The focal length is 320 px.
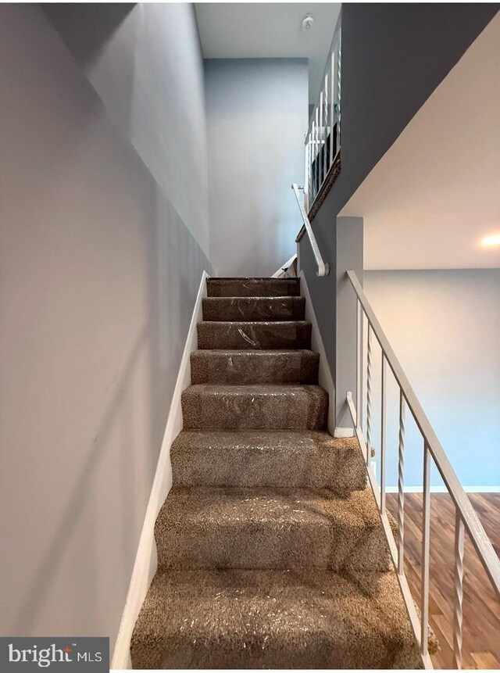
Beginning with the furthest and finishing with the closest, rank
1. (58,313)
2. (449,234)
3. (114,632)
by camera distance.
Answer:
(449,234)
(114,632)
(58,313)

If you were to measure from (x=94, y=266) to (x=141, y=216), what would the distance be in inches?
16.8

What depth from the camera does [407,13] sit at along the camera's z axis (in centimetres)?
79

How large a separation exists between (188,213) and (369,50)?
1.41 m

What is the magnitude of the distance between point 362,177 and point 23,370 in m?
1.14

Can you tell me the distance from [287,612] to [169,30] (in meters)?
2.71

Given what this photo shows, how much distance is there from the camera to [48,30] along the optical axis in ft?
2.04

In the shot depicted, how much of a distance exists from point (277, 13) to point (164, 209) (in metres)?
2.55

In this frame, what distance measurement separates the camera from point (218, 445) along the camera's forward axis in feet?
4.56

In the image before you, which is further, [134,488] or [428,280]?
[428,280]

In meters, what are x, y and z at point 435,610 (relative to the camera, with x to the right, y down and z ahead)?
(1.00, 1.48, 1.74)

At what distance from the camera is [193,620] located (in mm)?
991

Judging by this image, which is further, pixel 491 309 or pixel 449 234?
pixel 491 309

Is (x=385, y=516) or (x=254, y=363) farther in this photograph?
(x=254, y=363)

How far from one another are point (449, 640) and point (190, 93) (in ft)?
12.0

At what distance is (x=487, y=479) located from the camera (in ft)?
9.62

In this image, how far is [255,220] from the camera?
3.35 metres

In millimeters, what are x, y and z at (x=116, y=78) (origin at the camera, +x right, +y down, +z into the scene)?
(-415, -799, 995)

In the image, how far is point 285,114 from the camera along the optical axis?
129 inches

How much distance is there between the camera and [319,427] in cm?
160

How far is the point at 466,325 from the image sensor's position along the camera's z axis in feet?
9.47

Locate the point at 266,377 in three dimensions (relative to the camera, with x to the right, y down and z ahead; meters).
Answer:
(0.09, 0.24, 1.84)

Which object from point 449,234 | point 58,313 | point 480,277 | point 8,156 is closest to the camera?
point 8,156
